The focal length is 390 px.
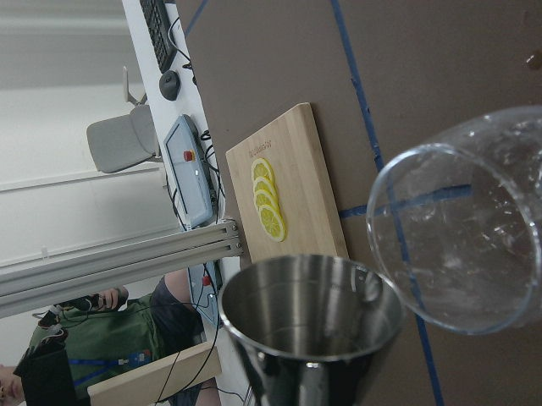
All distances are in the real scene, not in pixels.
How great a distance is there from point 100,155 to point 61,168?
1.922 ft

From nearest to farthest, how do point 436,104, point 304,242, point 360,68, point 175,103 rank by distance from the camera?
point 436,104, point 360,68, point 304,242, point 175,103

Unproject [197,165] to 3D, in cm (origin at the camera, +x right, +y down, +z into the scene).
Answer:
(-19.7, -10.7, 105.0)

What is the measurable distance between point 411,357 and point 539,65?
306 mm

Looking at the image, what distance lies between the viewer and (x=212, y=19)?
2.155ft

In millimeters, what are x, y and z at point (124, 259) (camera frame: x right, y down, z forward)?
(-233, 86, 626)

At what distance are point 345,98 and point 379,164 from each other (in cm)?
8.3

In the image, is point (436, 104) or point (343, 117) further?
point (343, 117)

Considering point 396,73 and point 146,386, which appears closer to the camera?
point 396,73

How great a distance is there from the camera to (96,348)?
1.53 meters

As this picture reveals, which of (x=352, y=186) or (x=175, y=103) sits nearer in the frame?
(x=352, y=186)

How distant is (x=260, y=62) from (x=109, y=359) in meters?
1.43

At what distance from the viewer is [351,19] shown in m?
0.40

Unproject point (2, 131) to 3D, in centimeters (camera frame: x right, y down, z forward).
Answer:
(-157.4, -43.2, 229.1)

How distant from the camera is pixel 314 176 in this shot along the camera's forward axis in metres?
0.48

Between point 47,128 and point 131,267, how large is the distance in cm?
219.8

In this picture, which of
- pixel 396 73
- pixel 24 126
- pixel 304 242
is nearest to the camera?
pixel 396 73

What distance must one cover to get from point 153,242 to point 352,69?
419 mm

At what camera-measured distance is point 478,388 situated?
359mm

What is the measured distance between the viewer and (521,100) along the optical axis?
28.1 centimetres

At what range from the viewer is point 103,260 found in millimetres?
611

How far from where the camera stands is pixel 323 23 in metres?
0.43

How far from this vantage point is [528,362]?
315mm
